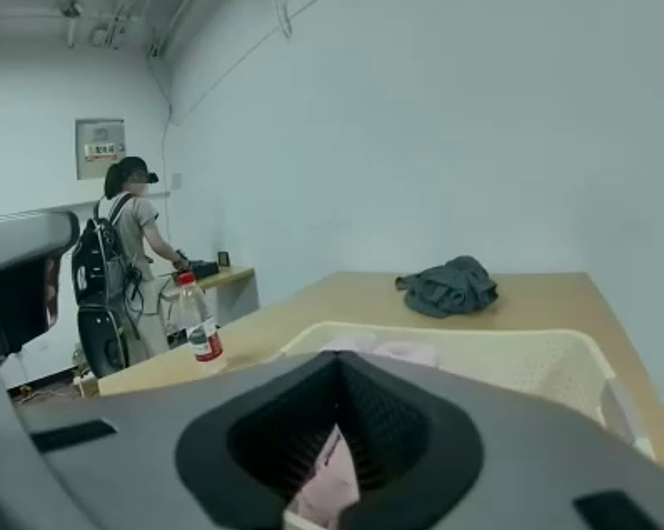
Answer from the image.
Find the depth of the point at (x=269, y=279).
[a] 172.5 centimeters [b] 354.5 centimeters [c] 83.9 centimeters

a

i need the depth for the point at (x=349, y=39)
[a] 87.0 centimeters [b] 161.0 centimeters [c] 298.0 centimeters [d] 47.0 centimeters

a

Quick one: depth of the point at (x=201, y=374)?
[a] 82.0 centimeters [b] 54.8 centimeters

b

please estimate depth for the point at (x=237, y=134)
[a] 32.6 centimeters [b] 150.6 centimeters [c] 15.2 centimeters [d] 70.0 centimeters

b

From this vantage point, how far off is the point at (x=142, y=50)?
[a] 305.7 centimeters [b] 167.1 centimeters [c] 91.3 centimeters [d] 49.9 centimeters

b

